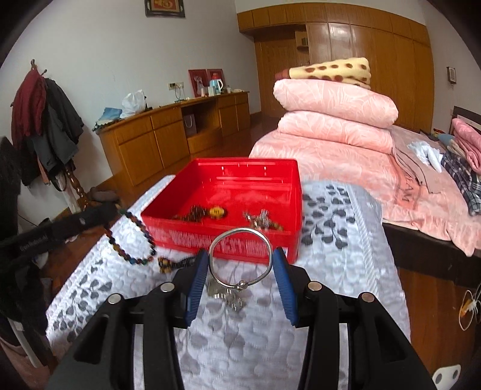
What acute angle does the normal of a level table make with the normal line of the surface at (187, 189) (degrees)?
82 deg
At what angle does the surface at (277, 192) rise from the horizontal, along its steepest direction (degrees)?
2 deg
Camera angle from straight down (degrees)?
56 deg
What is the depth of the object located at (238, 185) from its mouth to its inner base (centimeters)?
6.5 centimeters
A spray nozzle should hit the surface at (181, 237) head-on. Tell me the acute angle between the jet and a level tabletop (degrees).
2 deg
